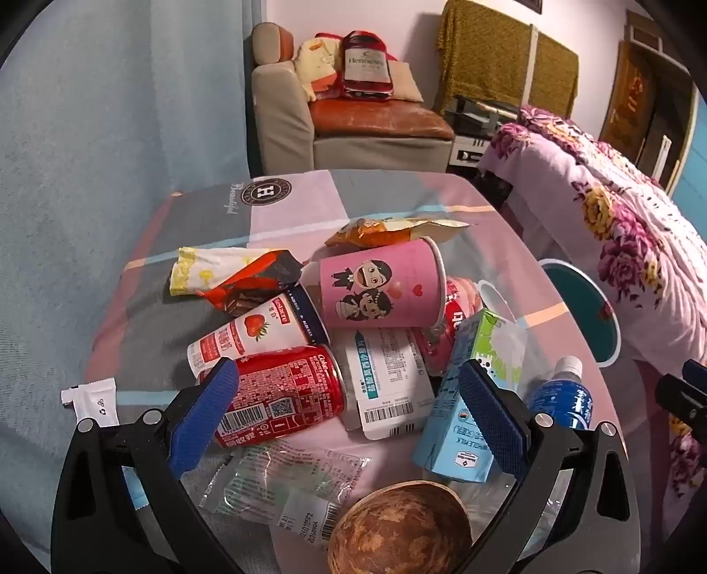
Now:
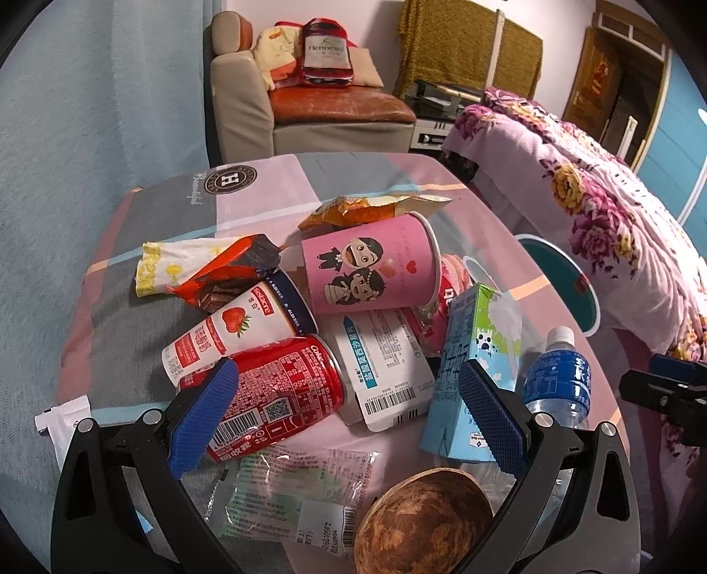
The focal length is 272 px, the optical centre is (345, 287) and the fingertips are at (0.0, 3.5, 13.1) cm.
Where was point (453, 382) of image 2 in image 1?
[448, 402]
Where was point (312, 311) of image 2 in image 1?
[324, 323]
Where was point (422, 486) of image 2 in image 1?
[407, 496]
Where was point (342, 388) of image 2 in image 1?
[342, 396]
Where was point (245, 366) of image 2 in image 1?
[258, 366]
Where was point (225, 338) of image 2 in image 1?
[245, 341]
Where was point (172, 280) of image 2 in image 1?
[204, 284]
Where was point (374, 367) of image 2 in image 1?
[378, 380]
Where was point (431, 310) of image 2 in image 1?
[440, 331]
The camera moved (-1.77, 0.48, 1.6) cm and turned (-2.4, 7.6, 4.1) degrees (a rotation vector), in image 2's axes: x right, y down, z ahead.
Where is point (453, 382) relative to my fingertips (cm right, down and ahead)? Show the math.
In image 1: (448, 402)
Lens distortion: significant, but it mostly cancels in the depth
Without the rotation = (448, 402) rotated by (2.4, -7.6, -4.1) degrees = (414, 378)
Disparity in x = 414 - 453 = -39 px
Pixels from centre = 414 - 345 = 69 px
Depth = (focal length * move right - pixels from centre * move ahead) / disparity = (272 * (-1.77) - 69 * 1.6) / (-39) = (-481.44 - 110.4) / (-39) = -591.84 / (-39) = 15.2 cm
Right of the camera ~ 6.7 cm
Down from the camera ~ 5.9 cm
From the fingertips = (right, down, depth) - fingertips = (6.7, 5.9, 15.2) - (0.0, 3.5, 13.1) = (6.7, 2.4, 2.1) cm
Between the fingers? no
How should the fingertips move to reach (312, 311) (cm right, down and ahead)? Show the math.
In image 1: (324, 323)
Lens distortion: small
Without the rotation = (324, 323) rotated by (2.4, -7.6, -4.1) degrees = (290, 315)
Disparity in x = 290 - 312 = -22 px
Pixels from centre = 290 - 345 = -55 px
Depth = (focal length * move right - pixels from centre * move ahead) / disparity = (272 * (-1.77) - (-55) * 1.6) / (-22) = (-481.44 - (-88)) / (-22) = -393.44 / (-22) = 17.9 cm
Right of the camera = (x - centre x) * depth / focal length = (312 - 345) * 17.9 / 272 = -2.2 cm
Down from the camera = (y - centre y) * depth / focal length = (311 - 287) * 17.9 / 272 = 1.6 cm
From the fingertips = (right, down, depth) - fingertips = (-2.2, 1.6, 17.9) - (0.0, 3.5, 13.1) = (-2.2, -1.9, 4.8) cm
Between the fingers? no
